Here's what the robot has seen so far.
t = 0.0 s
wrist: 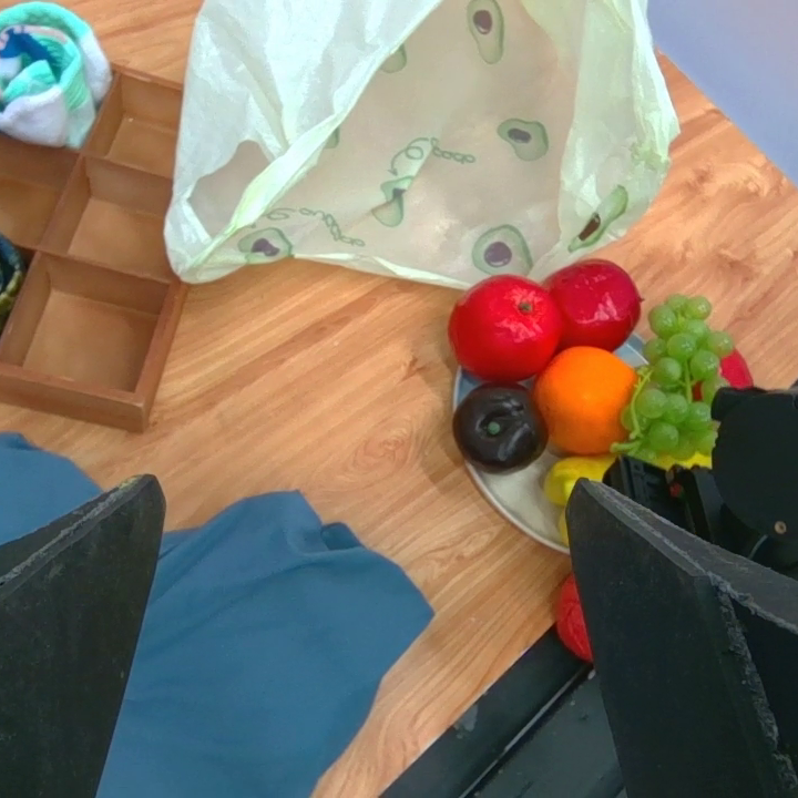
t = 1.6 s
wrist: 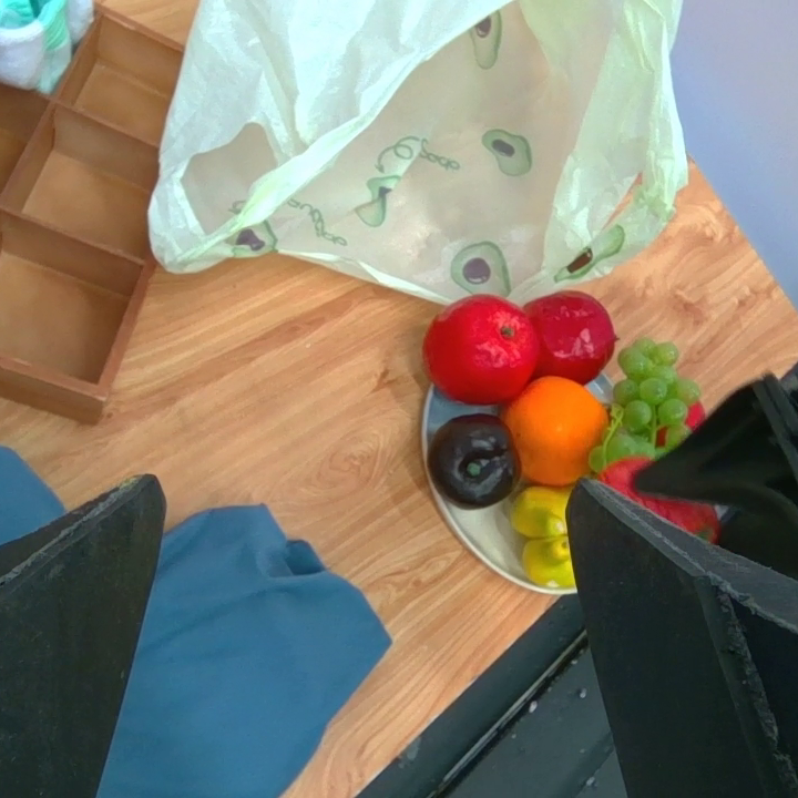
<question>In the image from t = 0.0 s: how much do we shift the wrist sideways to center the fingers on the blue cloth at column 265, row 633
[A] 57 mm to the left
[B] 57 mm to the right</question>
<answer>A</answer>
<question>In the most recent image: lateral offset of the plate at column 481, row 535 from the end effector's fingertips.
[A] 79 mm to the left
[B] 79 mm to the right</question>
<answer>B</answer>
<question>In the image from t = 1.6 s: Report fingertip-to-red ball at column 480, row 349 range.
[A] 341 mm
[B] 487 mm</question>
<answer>A</answer>
